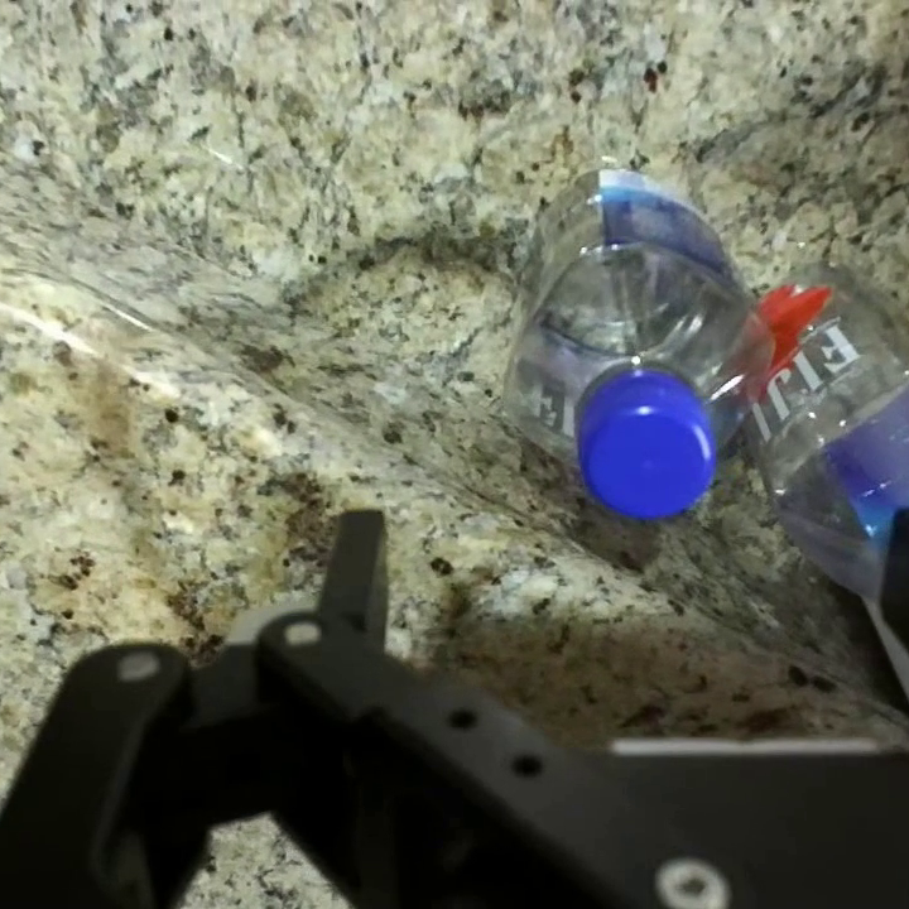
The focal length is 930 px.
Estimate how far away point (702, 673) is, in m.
0.301
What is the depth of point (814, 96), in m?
0.327
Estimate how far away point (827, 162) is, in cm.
33.6
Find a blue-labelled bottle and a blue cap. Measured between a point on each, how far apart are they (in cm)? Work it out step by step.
Blue-labelled bottle: at (886, 433), depth ≈ 24.0 cm
Blue cap: at (645, 446), depth ≈ 19.8 cm
Offset across the image ≈ 7.0 cm
Depth offset = 24.0 - 19.8 = 4.2 cm
Straight-line distance = sqrt(offset across the image^2 + depth offset^2) = sqrt(7.0^2 + 4.2^2) = 8.2 cm
